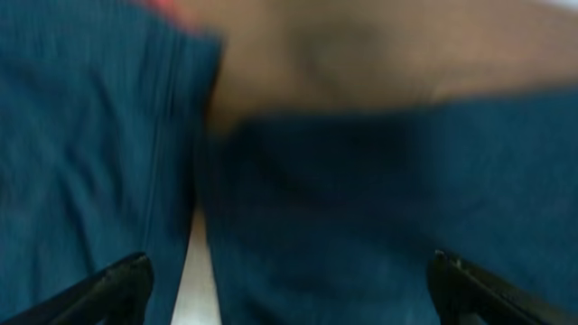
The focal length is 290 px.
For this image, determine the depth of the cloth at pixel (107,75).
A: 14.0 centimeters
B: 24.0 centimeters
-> A
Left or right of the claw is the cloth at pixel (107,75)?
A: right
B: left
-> B
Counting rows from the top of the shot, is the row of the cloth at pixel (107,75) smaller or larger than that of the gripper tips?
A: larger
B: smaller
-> B
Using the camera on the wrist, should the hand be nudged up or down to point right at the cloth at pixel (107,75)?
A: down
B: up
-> B
